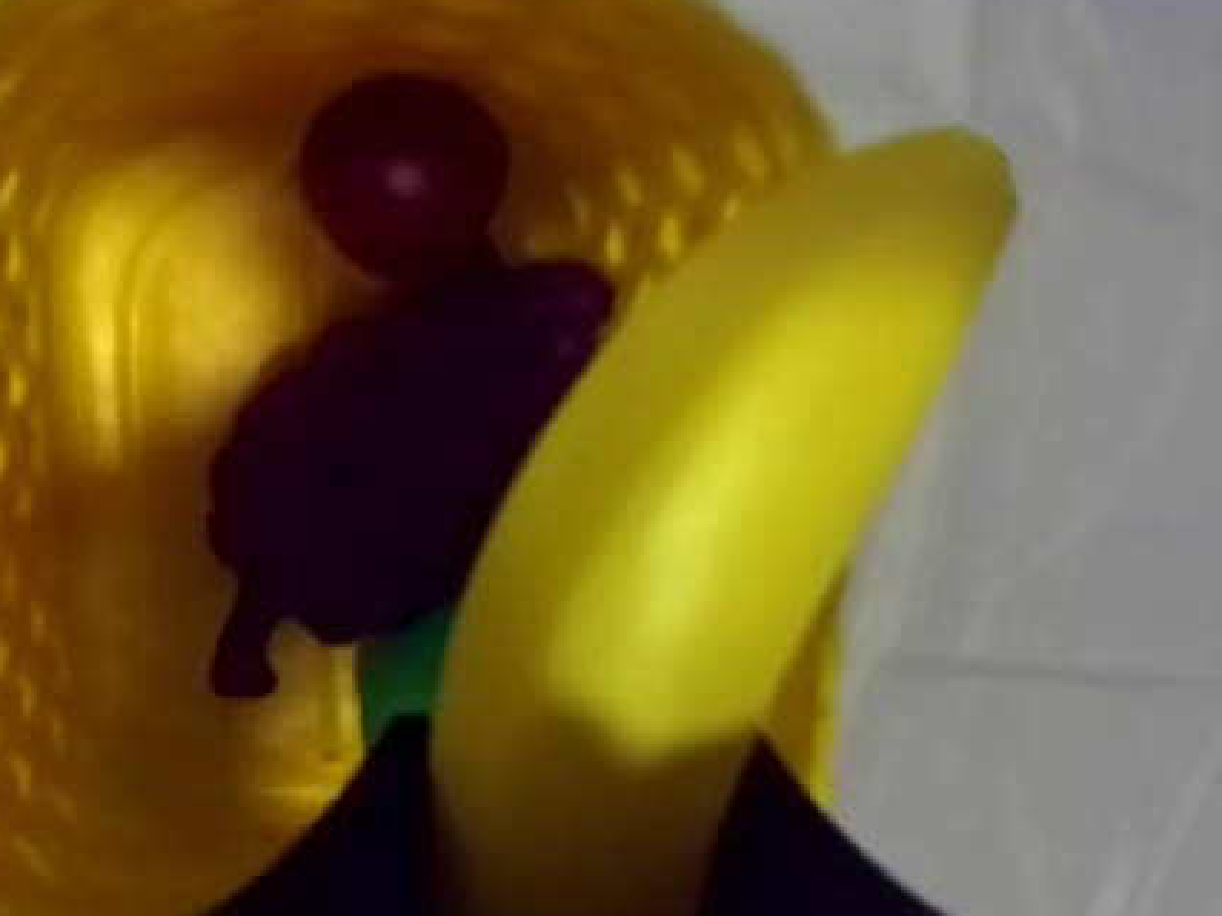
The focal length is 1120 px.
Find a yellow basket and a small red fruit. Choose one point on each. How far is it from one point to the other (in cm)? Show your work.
Yellow basket: pixel (24, 390), depth ≈ 21.2 cm
Small red fruit: pixel (402, 164), depth ≈ 23.2 cm
Offset across the image ≈ 9.3 cm
Depth offset = 23.2 − 21.2 = 2.0 cm
Distance = √(offset across the image² + depth offset²) = √(9.3² + 2.0²) = 9.5 cm
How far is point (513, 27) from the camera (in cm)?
21.0
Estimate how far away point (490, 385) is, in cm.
24.5
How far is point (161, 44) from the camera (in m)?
0.185
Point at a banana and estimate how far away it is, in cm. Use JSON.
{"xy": [705, 533], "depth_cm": 8.9}
